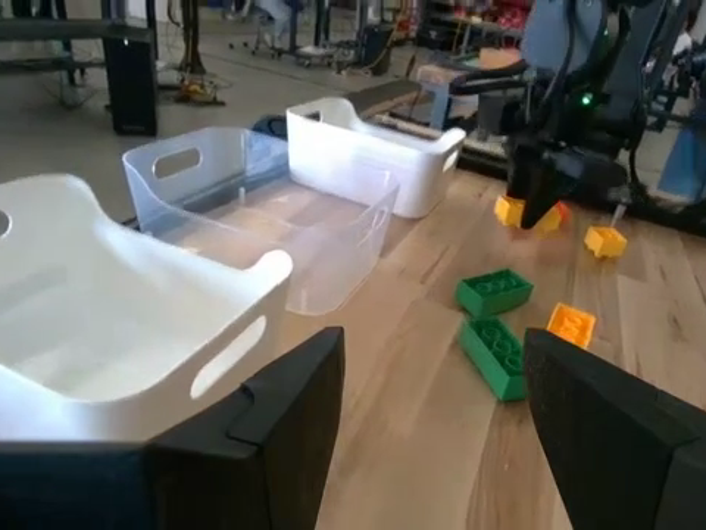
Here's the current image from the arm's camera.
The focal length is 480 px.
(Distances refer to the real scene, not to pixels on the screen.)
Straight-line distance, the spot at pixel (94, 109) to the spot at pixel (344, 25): 2.79 meters.
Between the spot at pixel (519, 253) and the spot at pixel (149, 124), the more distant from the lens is the spot at pixel (149, 124).
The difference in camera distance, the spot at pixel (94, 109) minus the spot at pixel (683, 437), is 3.52 meters.
